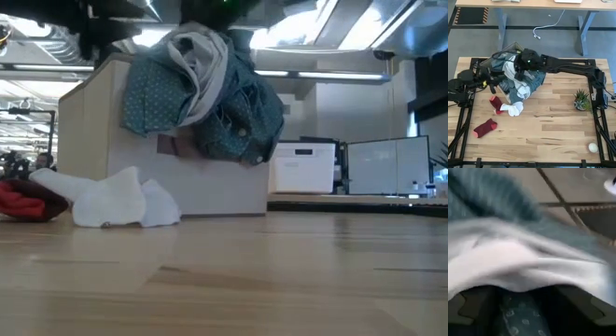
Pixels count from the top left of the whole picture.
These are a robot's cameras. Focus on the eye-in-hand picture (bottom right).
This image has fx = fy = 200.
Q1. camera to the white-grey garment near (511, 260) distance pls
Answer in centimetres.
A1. Close to 9.1 centimetres.

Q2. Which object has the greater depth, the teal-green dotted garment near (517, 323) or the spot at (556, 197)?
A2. It would be the spot at (556, 197).

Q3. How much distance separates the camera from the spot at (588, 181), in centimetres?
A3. Close to 270.4 centimetres.

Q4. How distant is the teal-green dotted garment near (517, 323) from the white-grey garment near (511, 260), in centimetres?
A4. Straight line: 2.9 centimetres.

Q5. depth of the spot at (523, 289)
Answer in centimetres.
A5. It's 9.4 centimetres away.

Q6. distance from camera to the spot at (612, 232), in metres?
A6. Maybe 2.088 metres.

